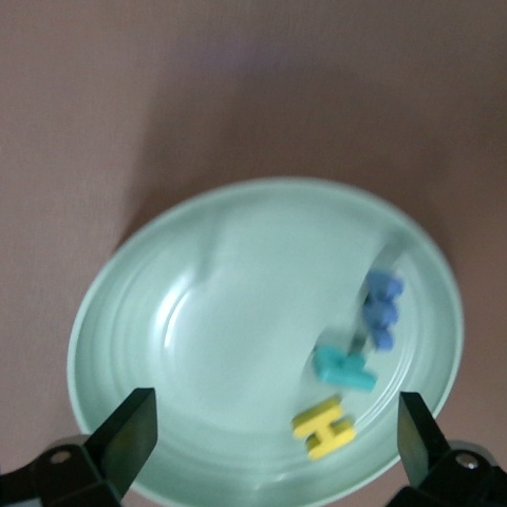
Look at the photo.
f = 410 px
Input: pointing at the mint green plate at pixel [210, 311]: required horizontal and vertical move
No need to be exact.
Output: Left: 4 centimetres; up: 3 centimetres
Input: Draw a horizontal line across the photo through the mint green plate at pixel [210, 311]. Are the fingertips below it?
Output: Yes
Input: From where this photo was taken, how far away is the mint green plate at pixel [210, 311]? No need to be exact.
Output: 22 centimetres
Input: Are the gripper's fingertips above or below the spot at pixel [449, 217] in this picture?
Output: Below
